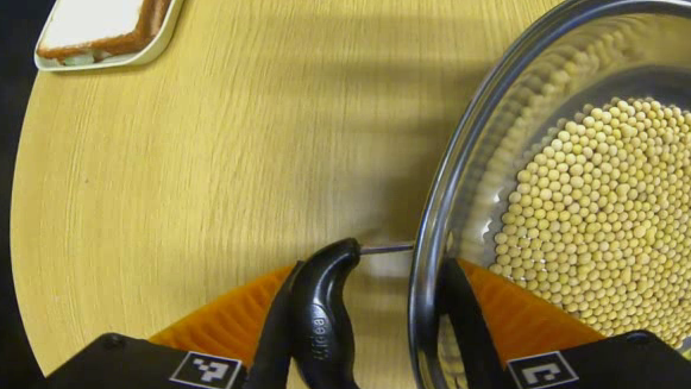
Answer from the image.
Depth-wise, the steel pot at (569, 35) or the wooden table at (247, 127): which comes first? the steel pot
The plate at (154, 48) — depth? about 20.6 cm
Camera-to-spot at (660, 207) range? about 14.9 cm
